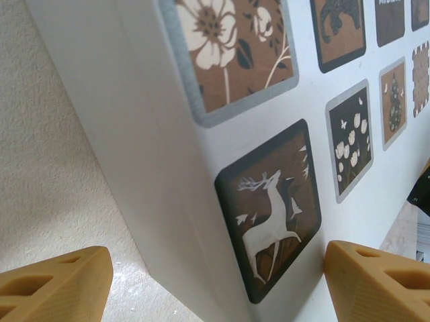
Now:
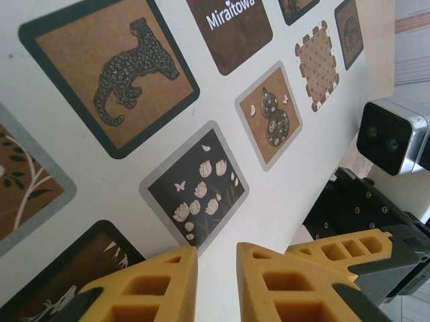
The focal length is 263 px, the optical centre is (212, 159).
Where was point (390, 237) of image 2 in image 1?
out of view
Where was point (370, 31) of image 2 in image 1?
hidden
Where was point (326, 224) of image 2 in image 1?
hidden
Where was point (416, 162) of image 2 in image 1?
out of view
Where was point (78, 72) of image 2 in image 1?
out of view
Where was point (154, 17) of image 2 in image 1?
out of view
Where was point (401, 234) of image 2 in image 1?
out of view
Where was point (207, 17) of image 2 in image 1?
out of view
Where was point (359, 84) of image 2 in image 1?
out of view
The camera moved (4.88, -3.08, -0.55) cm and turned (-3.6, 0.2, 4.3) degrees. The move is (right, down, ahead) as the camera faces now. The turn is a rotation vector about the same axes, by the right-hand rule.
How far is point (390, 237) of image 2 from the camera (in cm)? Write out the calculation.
In image 1: out of view, so can't triangulate
Depth ≈ 14.4 cm
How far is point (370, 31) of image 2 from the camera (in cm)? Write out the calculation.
In image 1: hidden, so can't triangulate
Depth ≈ 41.2 cm
